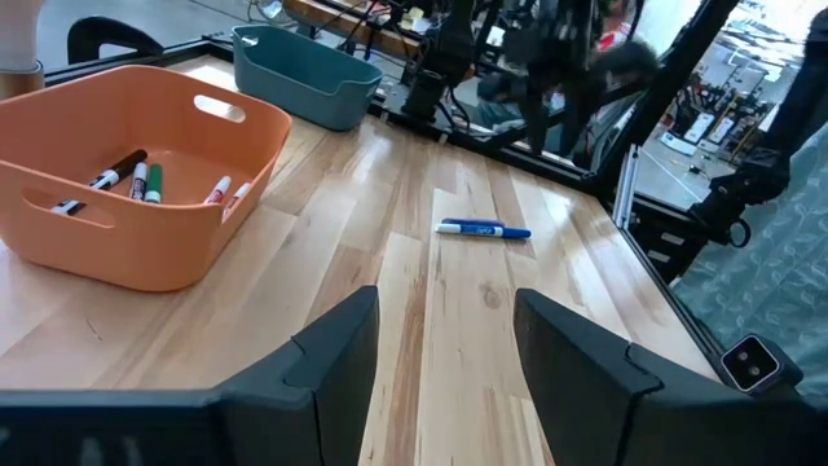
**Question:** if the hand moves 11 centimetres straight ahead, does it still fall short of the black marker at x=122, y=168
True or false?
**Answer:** true

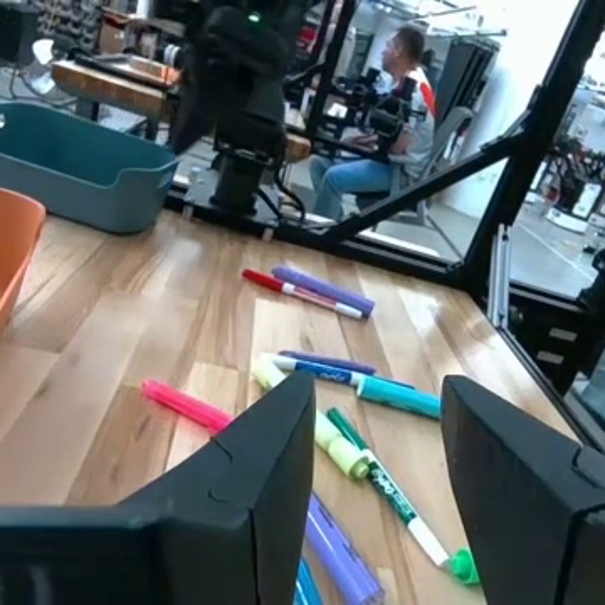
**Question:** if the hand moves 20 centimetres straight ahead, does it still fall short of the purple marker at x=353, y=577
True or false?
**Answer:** false

